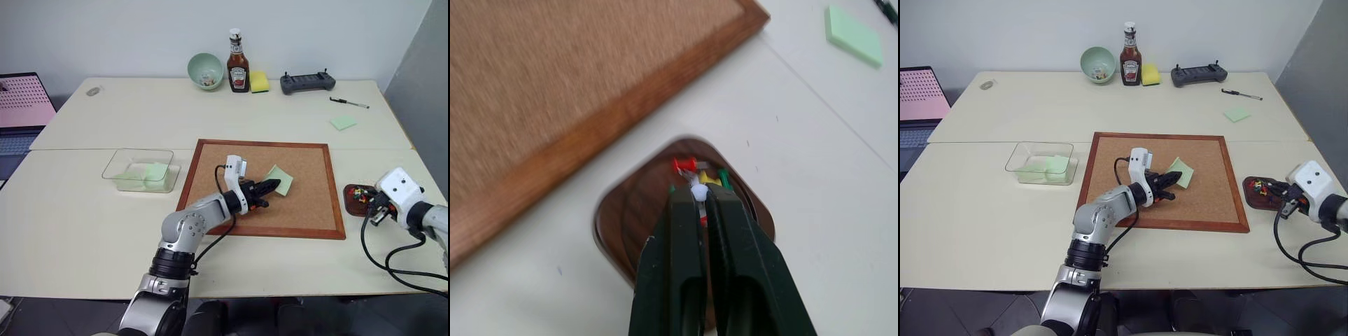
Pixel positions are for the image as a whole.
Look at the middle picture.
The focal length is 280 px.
What depth does the camera see the point at (652, 120) at? Answer: 174 mm
So how far away from us is the point at (476, 87) in this picture? Answer: 133 mm
Compute the depth of the point at (594, 77) in camera coordinates. Answer: 158 mm
Tell me the distance from the viewpoint to the dark brown tray seen at (614, 224). Answer: 136 mm
From this vantage point, how far off is the point at (640, 11)? Answer: 190 mm
From this vantage point, how far off is the white-headed pushpin seen at (698, 191)? Answer: 88 mm
